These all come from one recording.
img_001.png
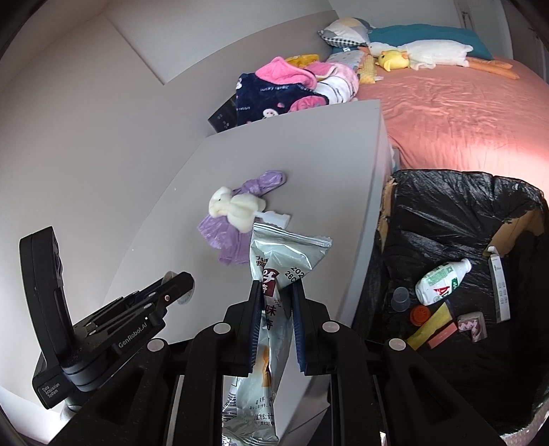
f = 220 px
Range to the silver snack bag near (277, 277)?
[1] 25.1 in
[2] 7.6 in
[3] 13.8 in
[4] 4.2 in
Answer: [4] 4.2 in
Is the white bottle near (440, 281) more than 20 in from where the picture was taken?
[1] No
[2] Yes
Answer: [1] No
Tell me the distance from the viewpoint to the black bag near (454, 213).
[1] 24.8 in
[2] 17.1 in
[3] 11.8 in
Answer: [3] 11.8 in
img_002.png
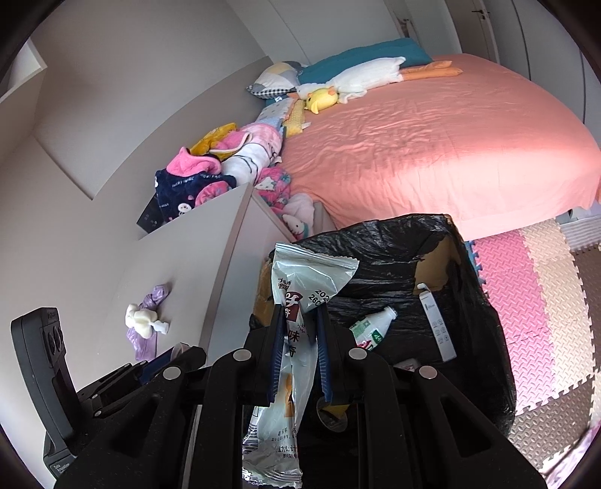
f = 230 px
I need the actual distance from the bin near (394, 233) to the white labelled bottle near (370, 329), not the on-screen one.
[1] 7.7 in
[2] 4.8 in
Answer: [1] 7.7 in
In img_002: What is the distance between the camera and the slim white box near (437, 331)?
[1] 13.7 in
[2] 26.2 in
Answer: [1] 13.7 in
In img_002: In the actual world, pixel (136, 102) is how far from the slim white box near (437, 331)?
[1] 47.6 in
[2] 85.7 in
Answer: [1] 47.6 in
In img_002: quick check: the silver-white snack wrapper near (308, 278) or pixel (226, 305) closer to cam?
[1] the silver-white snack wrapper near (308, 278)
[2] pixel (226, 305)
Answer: [1] the silver-white snack wrapper near (308, 278)
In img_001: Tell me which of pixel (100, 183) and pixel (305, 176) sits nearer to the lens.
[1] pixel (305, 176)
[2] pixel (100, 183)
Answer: [1] pixel (305, 176)
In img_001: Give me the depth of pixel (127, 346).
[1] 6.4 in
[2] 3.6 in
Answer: [2] 3.6 in
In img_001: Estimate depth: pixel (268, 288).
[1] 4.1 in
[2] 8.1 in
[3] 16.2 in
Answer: [1] 4.1 in
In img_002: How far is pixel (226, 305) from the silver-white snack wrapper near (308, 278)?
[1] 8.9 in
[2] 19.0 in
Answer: [1] 8.9 in
